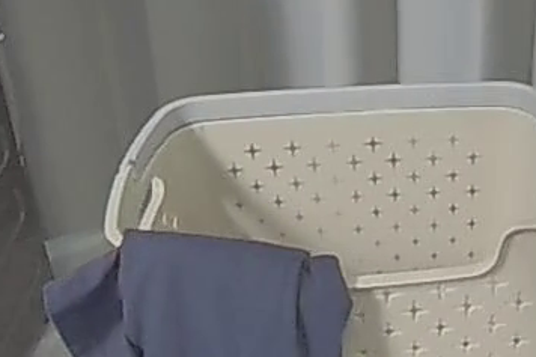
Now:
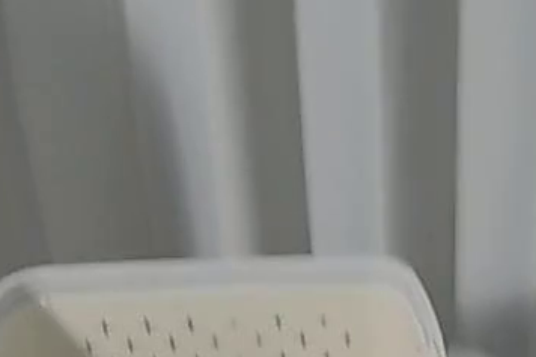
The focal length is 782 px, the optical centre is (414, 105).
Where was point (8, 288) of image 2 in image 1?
[166, 114]
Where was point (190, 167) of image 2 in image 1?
[294, 25]
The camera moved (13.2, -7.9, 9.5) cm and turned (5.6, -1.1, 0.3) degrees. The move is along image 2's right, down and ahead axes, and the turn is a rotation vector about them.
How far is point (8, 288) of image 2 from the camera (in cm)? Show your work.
In image 1: (166, 114)
Lens distortion: too large to triangulate
Depth ≈ 62.0 cm
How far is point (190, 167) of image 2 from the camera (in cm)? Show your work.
In image 1: (294, 25)
Lens distortion: too large to triangulate
Depth ≈ 92.3 cm
